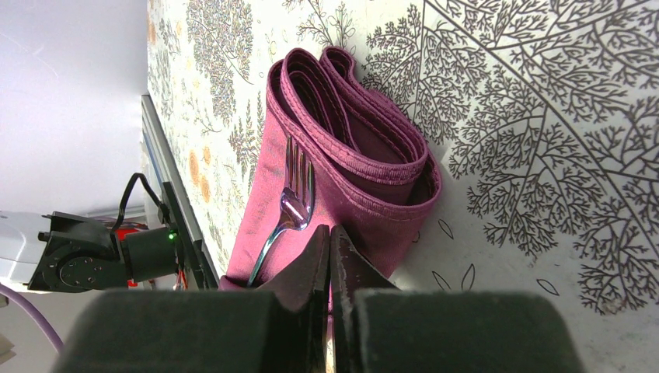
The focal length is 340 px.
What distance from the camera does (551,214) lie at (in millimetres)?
85

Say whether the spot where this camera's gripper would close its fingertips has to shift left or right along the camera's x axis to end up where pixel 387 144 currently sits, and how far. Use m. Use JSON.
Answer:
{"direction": "right", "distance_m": 0.020}

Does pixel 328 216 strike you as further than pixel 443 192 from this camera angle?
Yes

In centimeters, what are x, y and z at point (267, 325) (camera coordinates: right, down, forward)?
(-0.6, 1.3, 3.2)

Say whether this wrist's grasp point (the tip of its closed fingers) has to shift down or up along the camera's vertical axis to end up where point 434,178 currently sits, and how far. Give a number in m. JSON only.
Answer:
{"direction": "up", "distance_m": 0.022}

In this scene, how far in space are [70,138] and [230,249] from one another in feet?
1.569

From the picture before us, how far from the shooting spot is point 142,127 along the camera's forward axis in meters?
0.623

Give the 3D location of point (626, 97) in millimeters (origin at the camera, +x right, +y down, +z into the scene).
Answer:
(62, -20, 70)

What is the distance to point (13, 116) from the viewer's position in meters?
0.509

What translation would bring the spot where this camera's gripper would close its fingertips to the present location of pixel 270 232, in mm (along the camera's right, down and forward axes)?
(-34, 5, 39)

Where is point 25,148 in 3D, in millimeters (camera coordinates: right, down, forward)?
(-507, -69, 548)

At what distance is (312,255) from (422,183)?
4.3 cm

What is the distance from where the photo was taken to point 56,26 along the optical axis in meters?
0.461

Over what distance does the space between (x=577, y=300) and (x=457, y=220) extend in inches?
1.45

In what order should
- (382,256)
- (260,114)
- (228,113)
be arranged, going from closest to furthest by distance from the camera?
(382,256) → (260,114) → (228,113)

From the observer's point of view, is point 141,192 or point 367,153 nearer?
point 367,153

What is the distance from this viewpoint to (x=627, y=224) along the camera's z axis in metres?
0.073

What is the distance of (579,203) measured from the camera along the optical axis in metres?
0.080

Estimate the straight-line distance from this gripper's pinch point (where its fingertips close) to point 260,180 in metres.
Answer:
0.050

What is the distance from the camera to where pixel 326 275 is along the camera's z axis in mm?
94

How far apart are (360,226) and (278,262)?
89mm

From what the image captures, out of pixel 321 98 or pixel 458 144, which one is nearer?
pixel 458 144

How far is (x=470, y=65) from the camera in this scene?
3.82 inches

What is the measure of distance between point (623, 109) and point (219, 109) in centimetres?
25.8

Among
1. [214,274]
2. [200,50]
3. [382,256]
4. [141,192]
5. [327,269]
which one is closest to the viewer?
[327,269]

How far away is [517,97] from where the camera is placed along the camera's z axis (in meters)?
0.088
